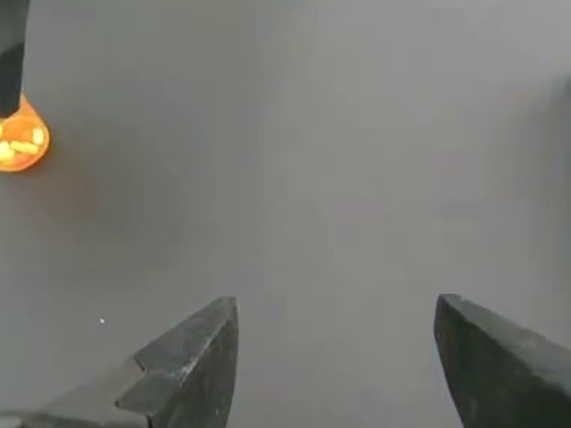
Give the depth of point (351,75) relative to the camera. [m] Somewhere near 0.302 meters.
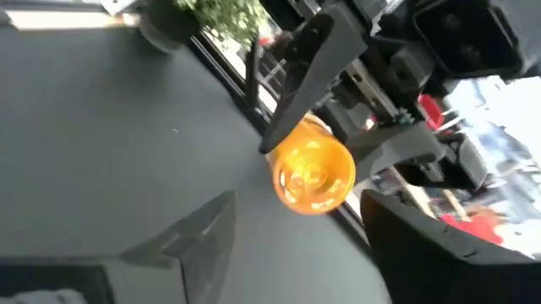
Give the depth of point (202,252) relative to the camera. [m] Somewhere near 0.068 meters.
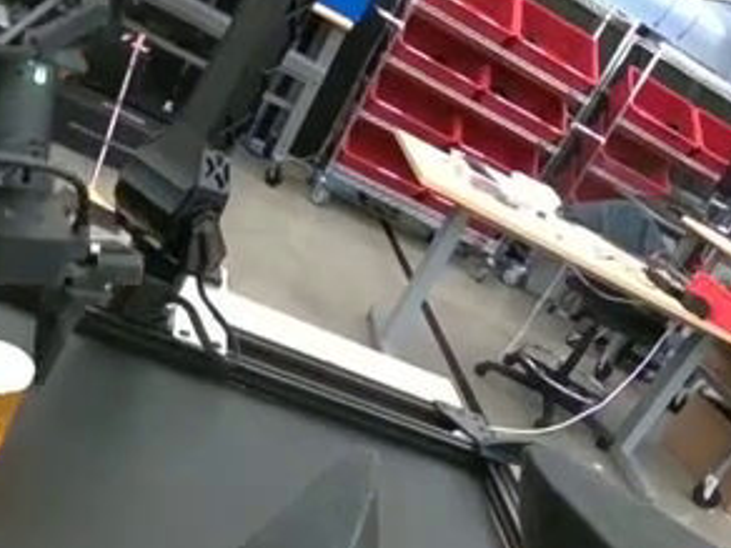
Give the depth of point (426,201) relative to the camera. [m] Somewhere near 4.605 meters.
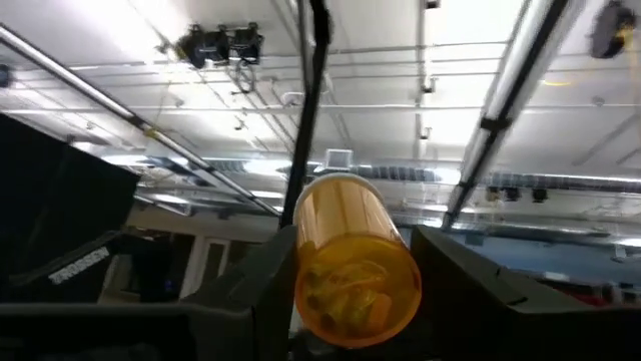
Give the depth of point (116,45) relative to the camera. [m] Somewhere near 2.933 meters.
